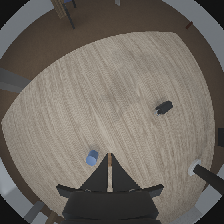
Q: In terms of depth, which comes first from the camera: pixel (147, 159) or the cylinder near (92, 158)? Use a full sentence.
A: From the camera's viewpoint, the closer of pixel (147, 159) and the cylinder near (92, 158) is the cylinder near (92, 158).
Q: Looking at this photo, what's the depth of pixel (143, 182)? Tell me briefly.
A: The estimated depth of pixel (143, 182) from the camera is 22.0cm.
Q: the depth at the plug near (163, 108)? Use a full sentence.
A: Judging by eye, the plug near (163, 108) is 18.8cm from the camera.
